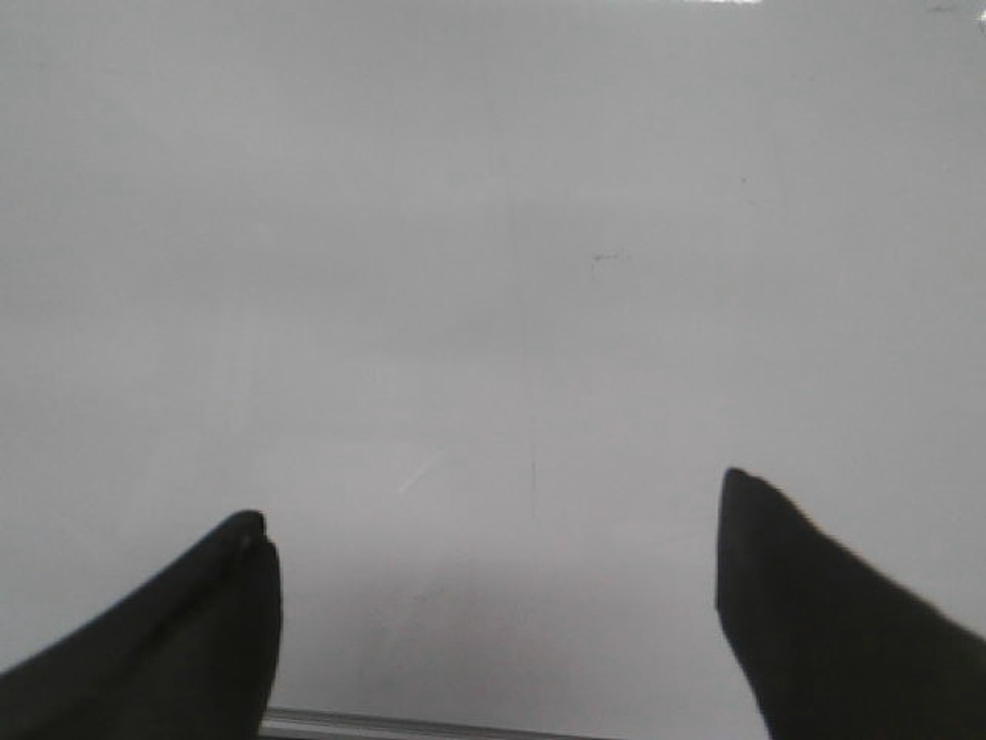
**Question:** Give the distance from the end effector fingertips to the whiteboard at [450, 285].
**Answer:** 7.2 inches

